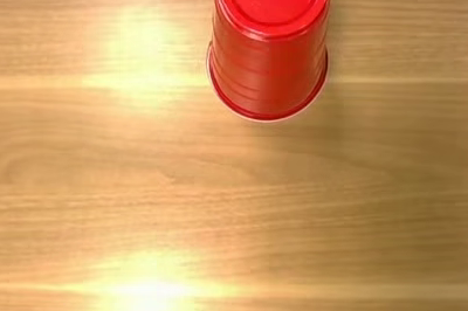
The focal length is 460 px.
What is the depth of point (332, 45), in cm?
36.1
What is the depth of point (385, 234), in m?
0.349
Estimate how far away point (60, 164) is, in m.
0.362
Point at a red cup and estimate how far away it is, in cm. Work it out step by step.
Pixel: (267, 50)
Endpoints: (213, 24), (325, 28)
Apparent size = √((325 − 213)² + (28 − 24)²) = 112 px
Actual size ≈ 6.6 cm
Depth = focal length × actual size / apparent size = 460 × 6.6 / 112 = 27.1 cm
